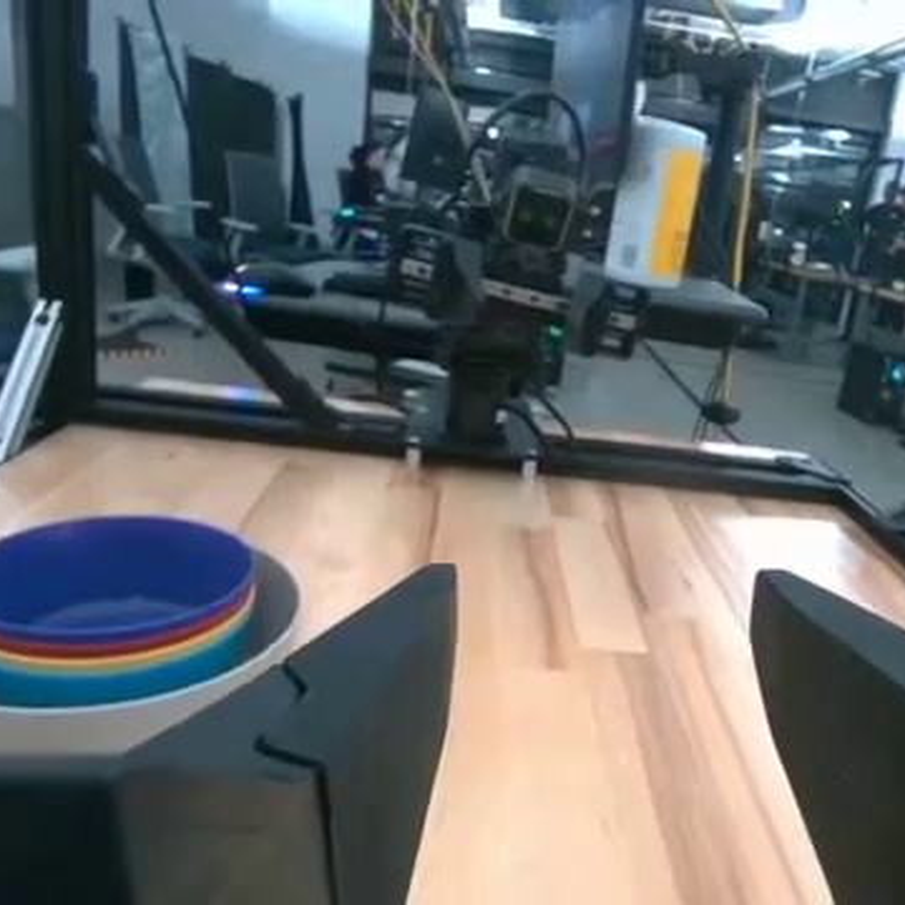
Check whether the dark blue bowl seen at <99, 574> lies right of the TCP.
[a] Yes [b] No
b
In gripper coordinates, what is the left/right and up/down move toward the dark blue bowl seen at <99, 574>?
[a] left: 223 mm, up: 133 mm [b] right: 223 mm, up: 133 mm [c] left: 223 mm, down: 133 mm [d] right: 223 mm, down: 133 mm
c
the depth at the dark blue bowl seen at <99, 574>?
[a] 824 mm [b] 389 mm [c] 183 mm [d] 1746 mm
b
